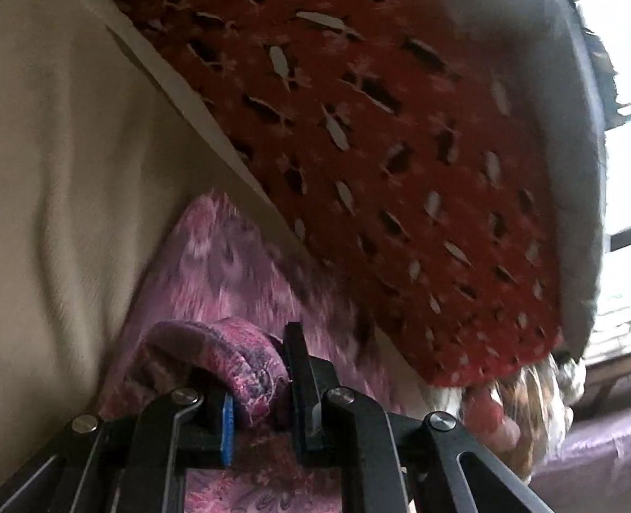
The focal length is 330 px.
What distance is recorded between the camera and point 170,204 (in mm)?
223

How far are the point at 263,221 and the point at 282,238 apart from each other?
0.105 feet

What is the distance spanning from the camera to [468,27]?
20.8cm

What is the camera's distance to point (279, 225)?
34.2 centimetres

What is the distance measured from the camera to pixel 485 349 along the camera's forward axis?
56.0 cm

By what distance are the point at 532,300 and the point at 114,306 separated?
0.535 meters

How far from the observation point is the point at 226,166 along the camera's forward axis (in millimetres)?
289

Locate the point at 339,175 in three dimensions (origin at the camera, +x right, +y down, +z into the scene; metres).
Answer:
(0.028, -0.089, 0.356)

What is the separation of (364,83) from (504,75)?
0.441ft

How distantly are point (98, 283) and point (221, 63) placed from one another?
241mm

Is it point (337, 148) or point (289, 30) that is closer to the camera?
point (289, 30)

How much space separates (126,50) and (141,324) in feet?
0.783

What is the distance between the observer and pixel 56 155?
146 millimetres

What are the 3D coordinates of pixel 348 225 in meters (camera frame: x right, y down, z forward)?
(0.041, -0.038, 0.412)

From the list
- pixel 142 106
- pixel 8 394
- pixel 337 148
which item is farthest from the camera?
pixel 337 148

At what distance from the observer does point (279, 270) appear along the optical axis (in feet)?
0.870

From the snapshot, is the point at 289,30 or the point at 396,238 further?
the point at 396,238

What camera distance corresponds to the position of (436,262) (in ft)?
1.392

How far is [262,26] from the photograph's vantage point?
0.242m

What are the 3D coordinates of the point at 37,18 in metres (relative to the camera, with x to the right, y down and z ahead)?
(-0.193, -0.176, 0.127)

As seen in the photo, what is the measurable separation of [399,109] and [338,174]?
0.103 meters

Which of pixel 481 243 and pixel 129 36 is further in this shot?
pixel 481 243

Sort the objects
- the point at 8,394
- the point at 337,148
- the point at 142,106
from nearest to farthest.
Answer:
the point at 8,394
the point at 142,106
the point at 337,148
